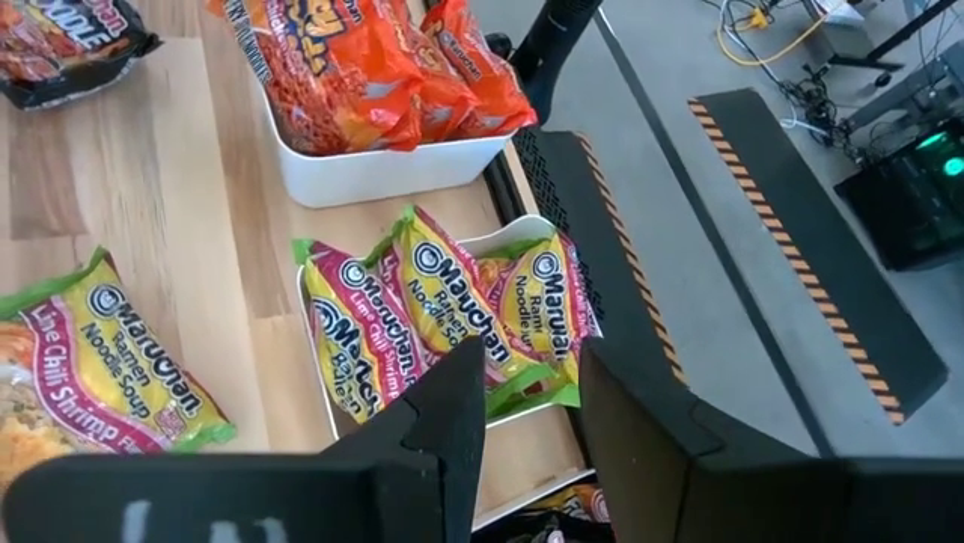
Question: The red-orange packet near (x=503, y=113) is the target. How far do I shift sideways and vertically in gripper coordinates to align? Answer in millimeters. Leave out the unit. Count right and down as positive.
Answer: (1, -38)

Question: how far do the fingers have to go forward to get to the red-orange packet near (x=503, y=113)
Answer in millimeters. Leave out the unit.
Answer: 308

